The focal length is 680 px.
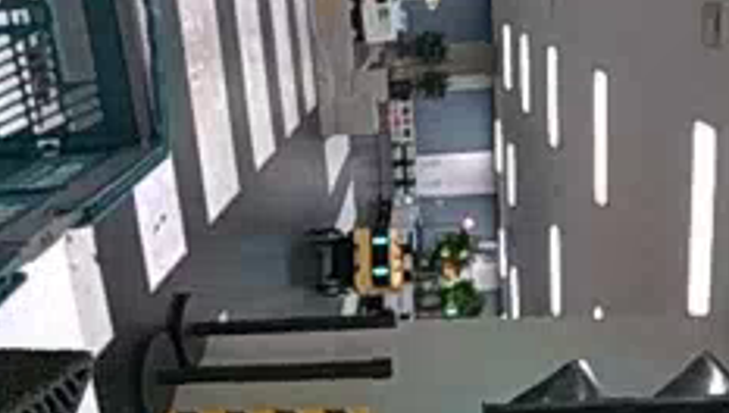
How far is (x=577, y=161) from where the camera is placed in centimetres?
738.8

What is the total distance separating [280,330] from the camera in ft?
9.365

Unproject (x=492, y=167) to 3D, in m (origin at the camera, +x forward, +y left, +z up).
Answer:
(11.946, -2.236, 0.702)

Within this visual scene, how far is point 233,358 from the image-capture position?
3.220 m

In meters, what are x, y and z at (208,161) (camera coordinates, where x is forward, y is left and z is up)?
(3.253, 0.756, 0.222)

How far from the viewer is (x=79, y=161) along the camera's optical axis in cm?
43.1

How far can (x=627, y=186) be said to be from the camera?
18.575ft

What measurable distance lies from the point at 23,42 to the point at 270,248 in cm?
402.4

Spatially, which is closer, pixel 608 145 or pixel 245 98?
pixel 245 98

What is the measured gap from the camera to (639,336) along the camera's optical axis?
2968 mm

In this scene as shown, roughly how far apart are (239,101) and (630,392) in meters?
2.456

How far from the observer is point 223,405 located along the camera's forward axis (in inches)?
104.18

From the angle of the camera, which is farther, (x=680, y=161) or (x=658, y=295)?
(x=658, y=295)

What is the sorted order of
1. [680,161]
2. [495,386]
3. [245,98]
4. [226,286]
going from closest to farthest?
1. [495,386]
2. [226,286]
3. [245,98]
4. [680,161]

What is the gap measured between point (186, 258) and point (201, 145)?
0.554 metres

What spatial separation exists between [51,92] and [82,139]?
0.036 meters

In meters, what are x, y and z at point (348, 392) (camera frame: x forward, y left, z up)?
(2.700, 0.063, -0.721)

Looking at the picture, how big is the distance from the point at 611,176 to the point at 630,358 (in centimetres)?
365.2

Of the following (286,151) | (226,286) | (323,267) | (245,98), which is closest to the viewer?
(226,286)

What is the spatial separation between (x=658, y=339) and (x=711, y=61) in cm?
182.9

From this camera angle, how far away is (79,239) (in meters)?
2.054

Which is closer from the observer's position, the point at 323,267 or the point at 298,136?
the point at 298,136

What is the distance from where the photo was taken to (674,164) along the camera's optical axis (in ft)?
14.976
